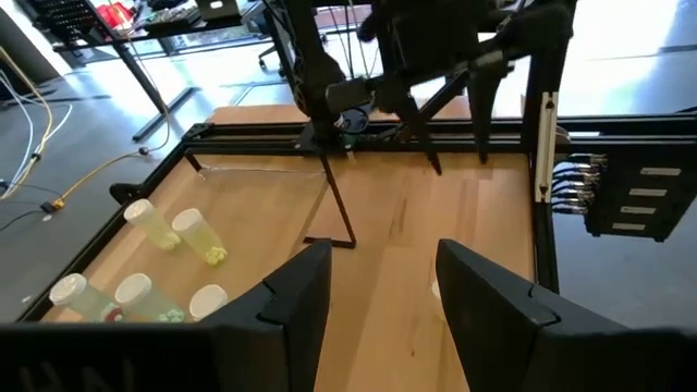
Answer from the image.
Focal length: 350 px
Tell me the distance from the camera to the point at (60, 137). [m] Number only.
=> 3.20
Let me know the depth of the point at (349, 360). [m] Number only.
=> 0.40
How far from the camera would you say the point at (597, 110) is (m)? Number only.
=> 1.87
